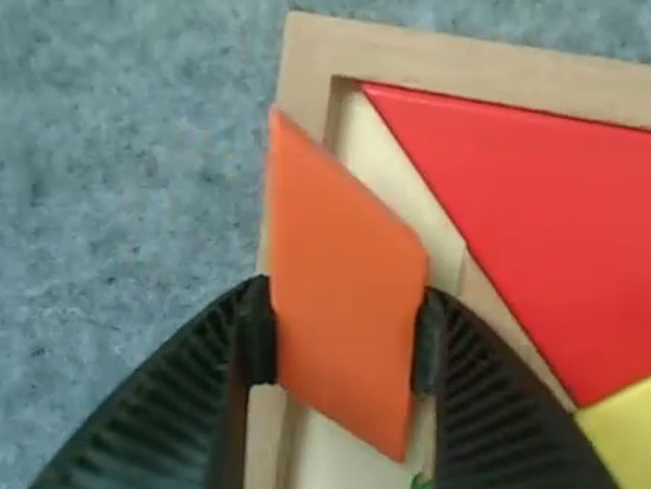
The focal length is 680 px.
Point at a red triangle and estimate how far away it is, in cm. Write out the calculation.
Location: (633, 247)
Edge pixels: (563, 385), (608, 126)
Size in the image = √((608 - 563)² + (385 - 126)²) = 263 px
True size ≈ 4.6 cm
Distance from the camera = focal length · true size / size in the image = 680 · 4.6 / 263 = 11.9 cm
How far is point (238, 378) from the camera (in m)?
0.10
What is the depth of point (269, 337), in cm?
11.5
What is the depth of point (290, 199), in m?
0.11
